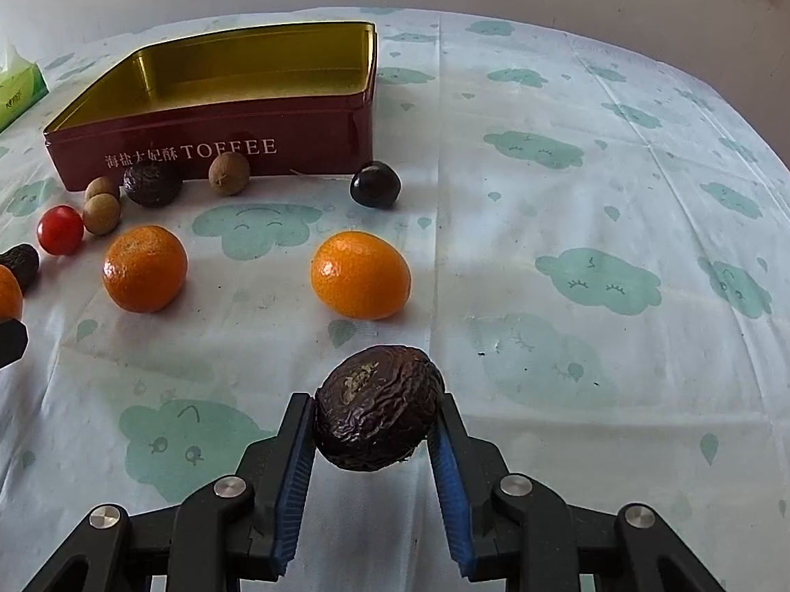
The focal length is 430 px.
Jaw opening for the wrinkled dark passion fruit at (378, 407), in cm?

That'd be about 3.2 centimeters.

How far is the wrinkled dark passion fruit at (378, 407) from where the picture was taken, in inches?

4.0 inches.

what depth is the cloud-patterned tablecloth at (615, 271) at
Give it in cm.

That's 19.8 centimeters.

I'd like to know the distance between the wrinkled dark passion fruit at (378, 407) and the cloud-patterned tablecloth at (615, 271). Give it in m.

Around 0.164 meters.

